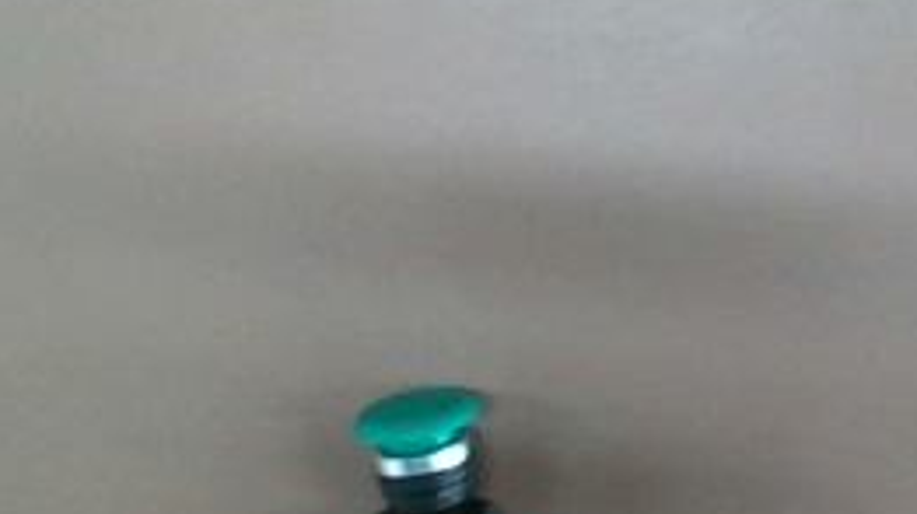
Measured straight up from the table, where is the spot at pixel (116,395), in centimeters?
0.0
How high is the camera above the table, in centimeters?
41.3
